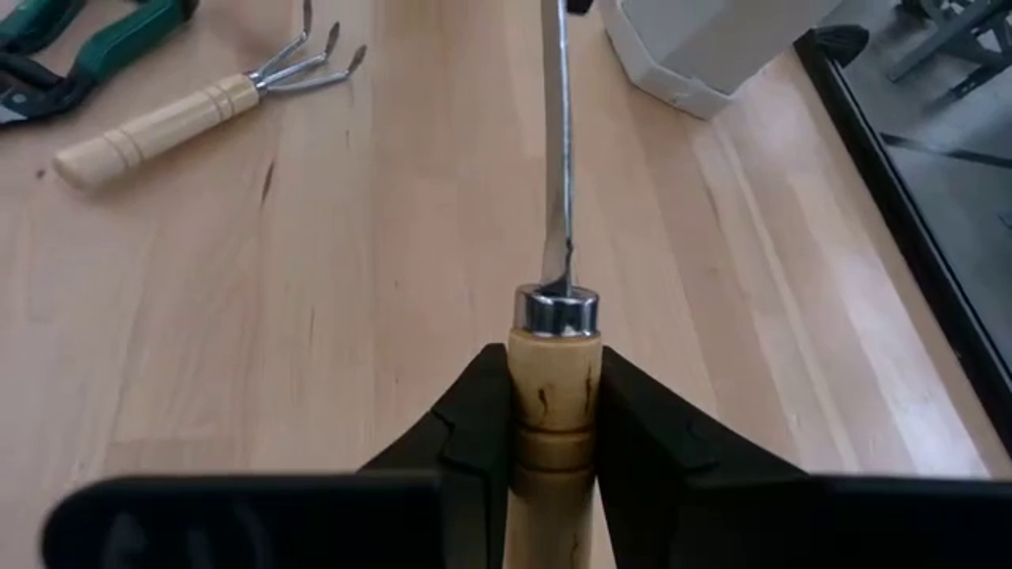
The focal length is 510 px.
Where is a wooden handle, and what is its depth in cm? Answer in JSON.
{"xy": [92, 163], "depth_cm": 21.1}
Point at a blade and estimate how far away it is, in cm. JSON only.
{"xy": [557, 278], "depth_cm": 9.5}
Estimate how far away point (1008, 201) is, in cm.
250.3
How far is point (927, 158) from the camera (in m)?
2.425
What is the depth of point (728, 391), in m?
0.292
